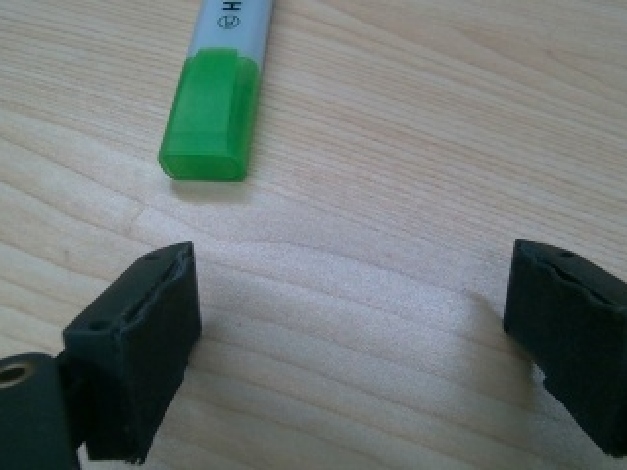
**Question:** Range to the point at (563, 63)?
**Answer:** 155 mm or so.

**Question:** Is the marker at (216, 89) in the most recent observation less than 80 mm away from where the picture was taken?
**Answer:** No.

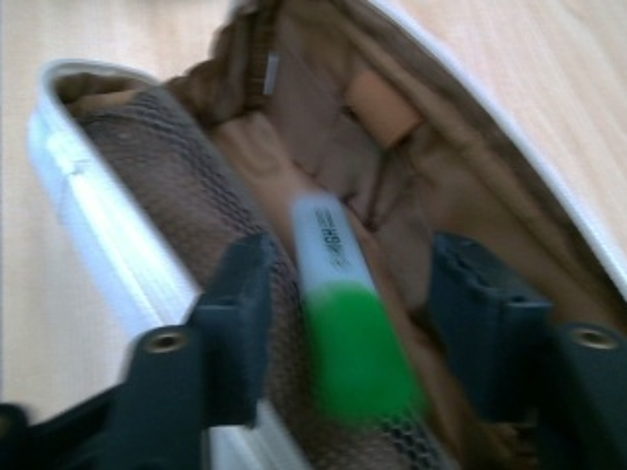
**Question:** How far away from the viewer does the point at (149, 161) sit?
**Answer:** 145 mm from the camera.

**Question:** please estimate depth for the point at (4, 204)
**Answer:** The point at (4, 204) sits about 205 mm away.

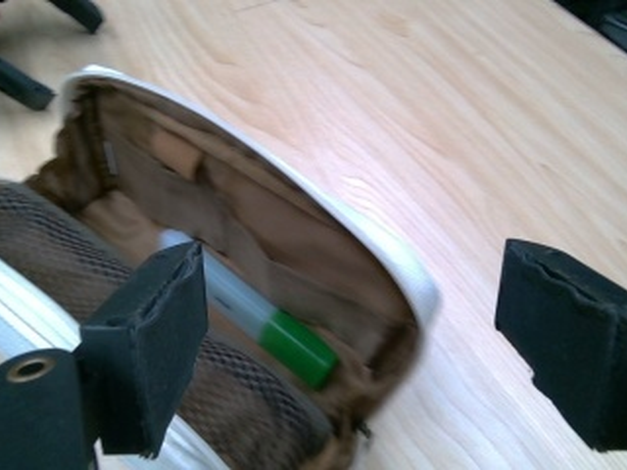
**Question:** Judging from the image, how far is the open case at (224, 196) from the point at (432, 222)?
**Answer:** Close to 148 mm.

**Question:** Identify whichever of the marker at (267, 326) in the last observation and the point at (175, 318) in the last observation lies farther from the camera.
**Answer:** The marker at (267, 326) in the last observation, I'd say.

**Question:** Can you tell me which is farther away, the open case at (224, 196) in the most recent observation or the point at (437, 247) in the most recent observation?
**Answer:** the point at (437, 247) in the most recent observation

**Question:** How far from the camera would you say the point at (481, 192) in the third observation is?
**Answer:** Depth: 303 mm.

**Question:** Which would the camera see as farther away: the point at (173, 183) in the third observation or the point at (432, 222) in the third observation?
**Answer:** The point at (432, 222) in the third observation sits farther back.

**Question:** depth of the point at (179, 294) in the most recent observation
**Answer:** The point at (179, 294) in the most recent observation sits about 82 mm away.

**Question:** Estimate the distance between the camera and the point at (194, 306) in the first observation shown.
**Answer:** Roughly 89 mm.

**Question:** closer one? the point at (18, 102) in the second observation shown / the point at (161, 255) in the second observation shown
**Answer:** the point at (161, 255) in the second observation shown

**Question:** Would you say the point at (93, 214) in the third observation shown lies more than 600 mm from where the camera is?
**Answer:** No.

